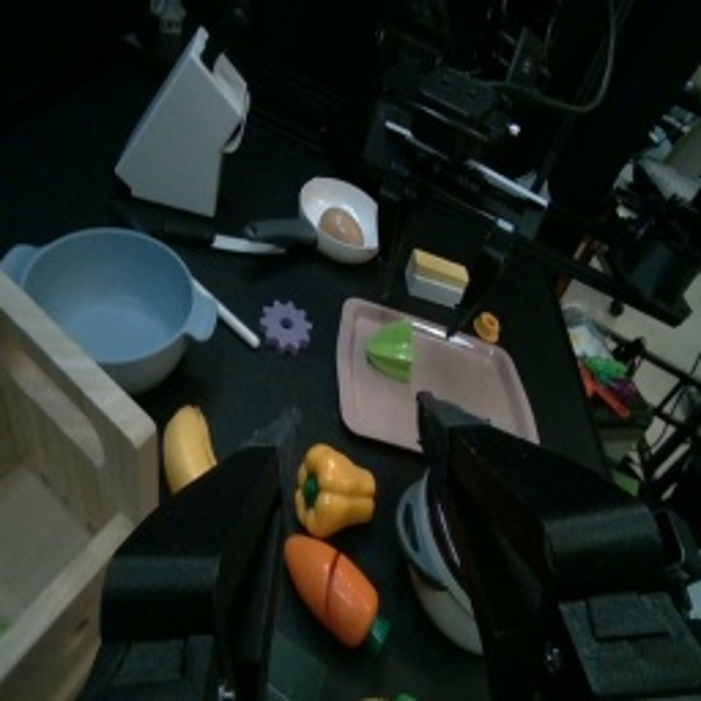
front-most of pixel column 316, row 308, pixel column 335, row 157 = Pixel column 316, row 308
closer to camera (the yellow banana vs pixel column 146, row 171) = The yellow banana
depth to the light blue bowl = 0.359 m
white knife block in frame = Yes
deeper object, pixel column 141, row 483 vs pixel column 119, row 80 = Pixel column 119, row 80
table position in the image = column 83, row 193
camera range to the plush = Not found
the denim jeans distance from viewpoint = Denim jeans not visible
